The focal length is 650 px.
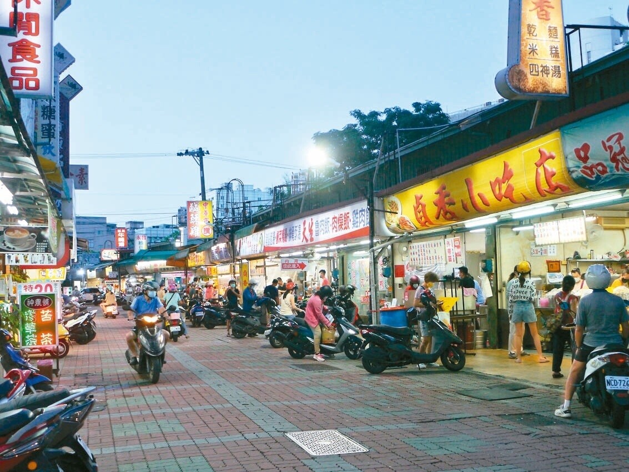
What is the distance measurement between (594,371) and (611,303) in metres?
0.79

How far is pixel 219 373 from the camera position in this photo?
1223cm

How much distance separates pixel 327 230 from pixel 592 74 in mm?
9912

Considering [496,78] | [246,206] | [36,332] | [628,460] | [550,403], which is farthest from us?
[246,206]

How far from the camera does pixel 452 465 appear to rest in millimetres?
5887

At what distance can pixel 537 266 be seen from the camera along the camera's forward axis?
14805 millimetres

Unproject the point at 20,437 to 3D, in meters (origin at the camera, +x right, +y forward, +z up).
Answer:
(-1.96, 4.30, -1.34)

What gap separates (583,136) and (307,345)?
760cm

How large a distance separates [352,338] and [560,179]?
6014 mm

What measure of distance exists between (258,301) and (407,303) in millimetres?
6923

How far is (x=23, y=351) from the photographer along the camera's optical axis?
465 inches

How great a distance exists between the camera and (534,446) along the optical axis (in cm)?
654

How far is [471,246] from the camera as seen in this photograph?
15953 millimetres

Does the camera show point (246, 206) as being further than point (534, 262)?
Yes

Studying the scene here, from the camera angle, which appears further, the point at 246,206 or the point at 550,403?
the point at 246,206

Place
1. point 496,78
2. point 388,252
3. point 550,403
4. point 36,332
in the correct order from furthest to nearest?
point 388,252 > point 36,332 > point 496,78 > point 550,403

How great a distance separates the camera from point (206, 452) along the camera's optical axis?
21.1ft

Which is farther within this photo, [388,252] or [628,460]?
[388,252]

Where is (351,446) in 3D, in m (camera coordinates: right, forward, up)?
(0.38, 6.60, -2.15)

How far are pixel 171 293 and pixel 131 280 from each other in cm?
4985

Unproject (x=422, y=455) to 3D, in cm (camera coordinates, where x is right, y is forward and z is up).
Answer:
(105, 625, -212)

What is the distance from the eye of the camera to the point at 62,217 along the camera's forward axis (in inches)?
824

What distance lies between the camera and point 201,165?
40.9 meters
